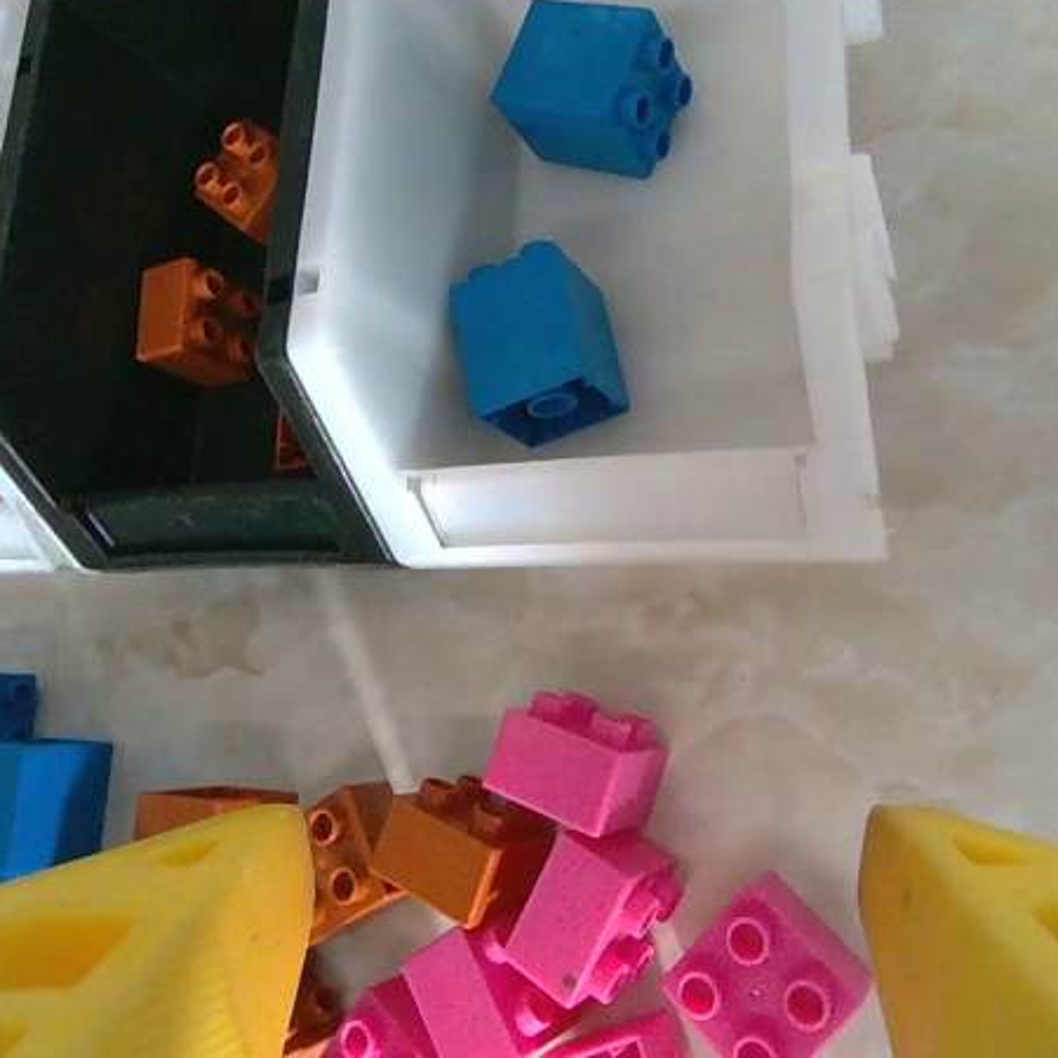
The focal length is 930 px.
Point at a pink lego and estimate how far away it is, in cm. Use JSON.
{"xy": [584, 765], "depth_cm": 20.6}
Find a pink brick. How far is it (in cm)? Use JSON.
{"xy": [605, 892], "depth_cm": 19.8}
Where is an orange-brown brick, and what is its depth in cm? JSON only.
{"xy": [464, 847], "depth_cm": 21.4}
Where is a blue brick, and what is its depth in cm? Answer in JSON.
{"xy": [593, 88], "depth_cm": 23.9}
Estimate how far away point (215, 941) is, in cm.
7.1
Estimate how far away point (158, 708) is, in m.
0.307
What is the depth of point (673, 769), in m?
0.229
